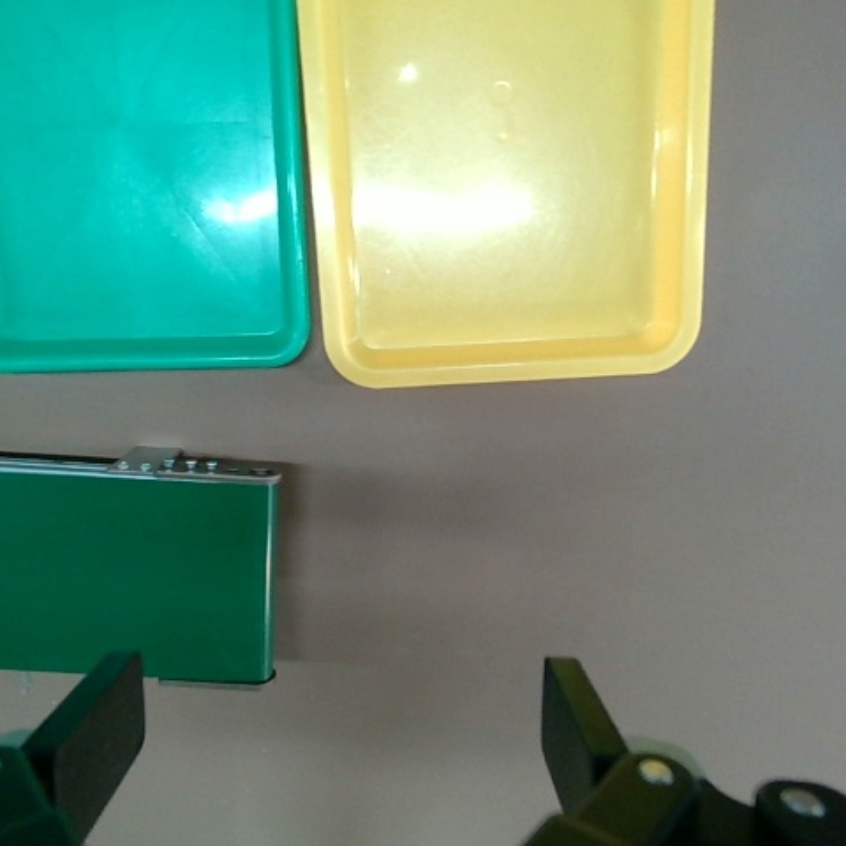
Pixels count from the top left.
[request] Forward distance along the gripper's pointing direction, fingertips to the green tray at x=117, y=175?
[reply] 34.2 cm
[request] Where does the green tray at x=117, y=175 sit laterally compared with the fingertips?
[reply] 18.2 cm left
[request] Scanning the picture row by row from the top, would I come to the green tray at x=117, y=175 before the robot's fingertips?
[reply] yes
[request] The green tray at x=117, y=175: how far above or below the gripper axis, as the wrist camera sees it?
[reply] 19.9 cm up
